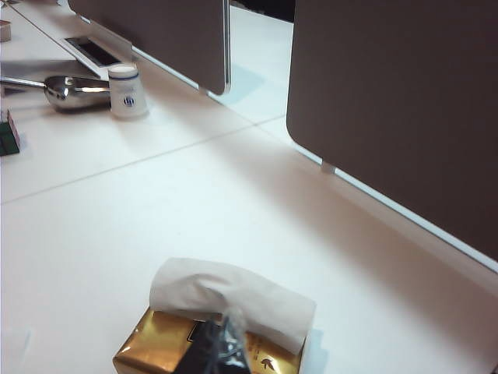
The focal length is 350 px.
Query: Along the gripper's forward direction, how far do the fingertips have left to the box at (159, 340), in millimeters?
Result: about 104 millimeters
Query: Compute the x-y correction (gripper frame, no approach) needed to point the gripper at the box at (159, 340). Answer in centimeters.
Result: 6.4 centimeters to the left, 15.7 centimeters down
